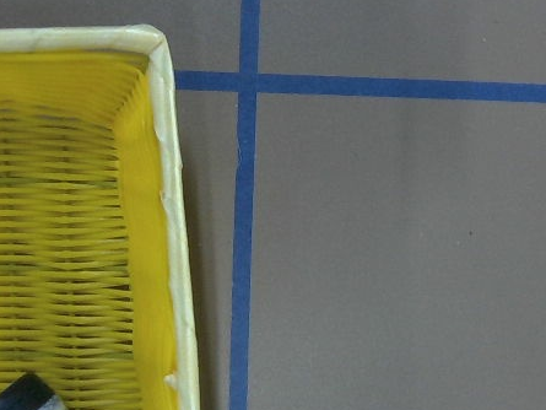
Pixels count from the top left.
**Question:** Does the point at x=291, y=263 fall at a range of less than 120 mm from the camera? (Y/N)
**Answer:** N.

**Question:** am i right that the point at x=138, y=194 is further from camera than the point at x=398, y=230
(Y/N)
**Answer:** N.

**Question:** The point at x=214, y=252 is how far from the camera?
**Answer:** 304 mm.

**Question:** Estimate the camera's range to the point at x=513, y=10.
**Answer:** It's 303 mm away.

